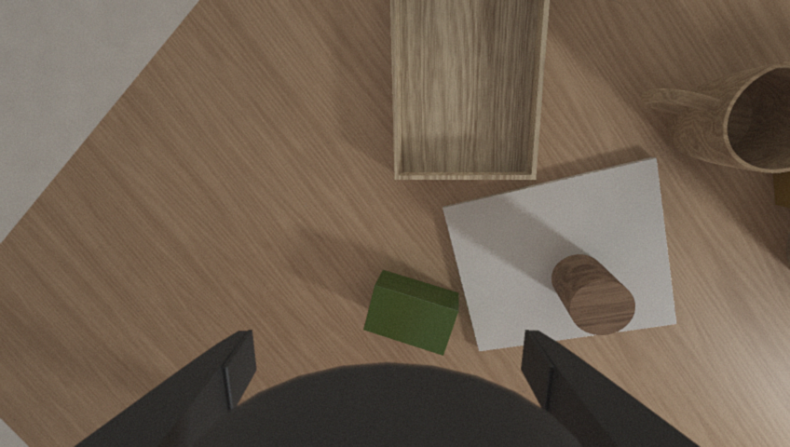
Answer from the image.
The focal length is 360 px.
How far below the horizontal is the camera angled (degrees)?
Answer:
72 degrees.
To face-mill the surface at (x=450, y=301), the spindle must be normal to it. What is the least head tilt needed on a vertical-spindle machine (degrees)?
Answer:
90 degrees.
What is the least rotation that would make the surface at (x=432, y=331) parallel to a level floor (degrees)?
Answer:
0 degrees.
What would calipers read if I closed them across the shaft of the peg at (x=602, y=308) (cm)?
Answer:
5.1 cm.
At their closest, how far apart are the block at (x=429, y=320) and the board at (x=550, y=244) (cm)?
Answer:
0.6 cm.
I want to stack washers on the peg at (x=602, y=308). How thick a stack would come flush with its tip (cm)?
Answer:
6.4 cm.
